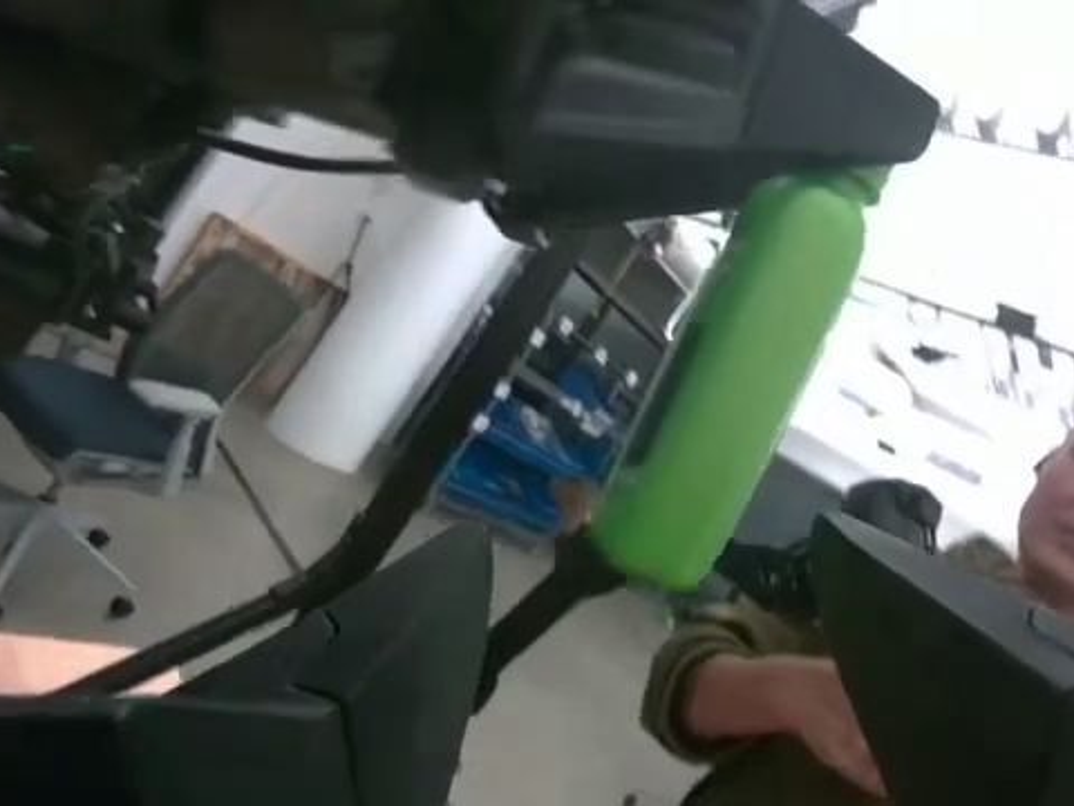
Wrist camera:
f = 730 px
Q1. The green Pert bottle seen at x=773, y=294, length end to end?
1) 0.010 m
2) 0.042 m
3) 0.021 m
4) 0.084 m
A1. 4

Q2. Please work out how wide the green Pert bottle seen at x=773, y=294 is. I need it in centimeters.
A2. 2.6 cm

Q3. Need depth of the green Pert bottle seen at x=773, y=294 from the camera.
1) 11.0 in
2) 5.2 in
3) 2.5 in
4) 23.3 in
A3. 2

